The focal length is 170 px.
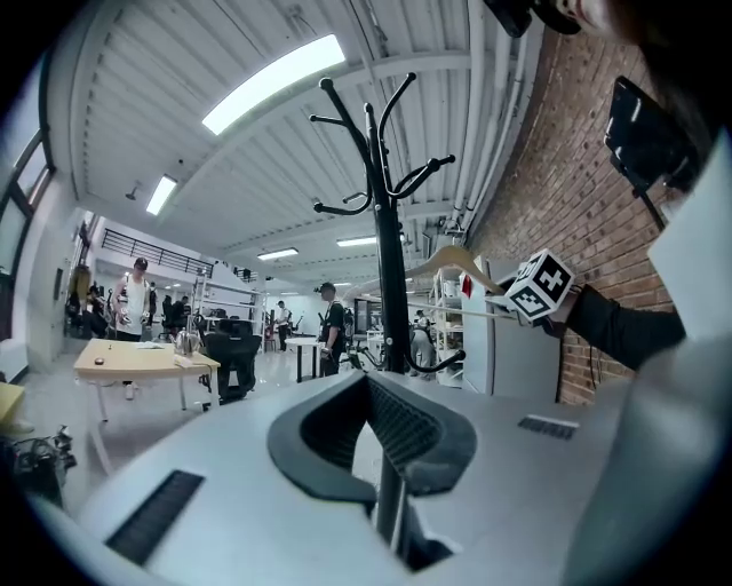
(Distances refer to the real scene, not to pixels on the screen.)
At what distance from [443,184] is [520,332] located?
2125 mm

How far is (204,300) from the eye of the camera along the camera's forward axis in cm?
323.7

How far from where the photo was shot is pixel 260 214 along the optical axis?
264.1 cm

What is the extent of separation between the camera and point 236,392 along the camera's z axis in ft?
4.45

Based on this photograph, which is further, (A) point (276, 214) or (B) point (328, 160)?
(A) point (276, 214)

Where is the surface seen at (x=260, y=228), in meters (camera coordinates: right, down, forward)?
(-2.118, -1.279, 3.079)

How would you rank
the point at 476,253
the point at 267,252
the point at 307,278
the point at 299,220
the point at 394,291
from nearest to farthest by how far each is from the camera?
the point at 394,291 → the point at 476,253 → the point at 299,220 → the point at 267,252 → the point at 307,278

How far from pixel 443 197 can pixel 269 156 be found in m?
2.42

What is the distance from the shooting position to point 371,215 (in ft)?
8.91

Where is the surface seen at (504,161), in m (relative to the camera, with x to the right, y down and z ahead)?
(1.388, -1.282, 1.179)

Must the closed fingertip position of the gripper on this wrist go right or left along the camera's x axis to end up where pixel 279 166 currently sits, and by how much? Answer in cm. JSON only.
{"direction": "left", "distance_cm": 104.8}

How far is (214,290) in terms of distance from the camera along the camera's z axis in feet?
11.48

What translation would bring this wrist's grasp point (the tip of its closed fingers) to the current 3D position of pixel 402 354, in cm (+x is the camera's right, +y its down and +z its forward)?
(5.9, 5.9, 18.3)

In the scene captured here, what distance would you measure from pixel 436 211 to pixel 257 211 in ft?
9.68

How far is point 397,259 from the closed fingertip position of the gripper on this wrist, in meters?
0.22

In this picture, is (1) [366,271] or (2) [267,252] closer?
(2) [267,252]

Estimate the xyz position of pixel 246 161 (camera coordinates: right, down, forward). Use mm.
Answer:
(-1416, -1554, 1536)

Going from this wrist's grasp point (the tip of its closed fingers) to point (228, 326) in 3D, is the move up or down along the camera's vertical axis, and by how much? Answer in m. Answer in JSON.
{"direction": "down", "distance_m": 0.269}

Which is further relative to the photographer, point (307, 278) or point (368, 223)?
point (307, 278)

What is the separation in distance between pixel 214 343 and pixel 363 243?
101.68 inches

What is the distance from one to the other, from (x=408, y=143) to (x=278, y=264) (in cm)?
382.8

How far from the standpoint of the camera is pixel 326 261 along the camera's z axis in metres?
4.41

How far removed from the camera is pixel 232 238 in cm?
334.3

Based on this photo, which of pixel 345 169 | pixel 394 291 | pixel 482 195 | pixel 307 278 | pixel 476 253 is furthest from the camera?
pixel 307 278

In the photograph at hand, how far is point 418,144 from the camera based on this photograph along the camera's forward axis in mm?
1480

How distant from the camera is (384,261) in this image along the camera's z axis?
0.30 m

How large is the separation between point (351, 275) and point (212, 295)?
11.943 feet
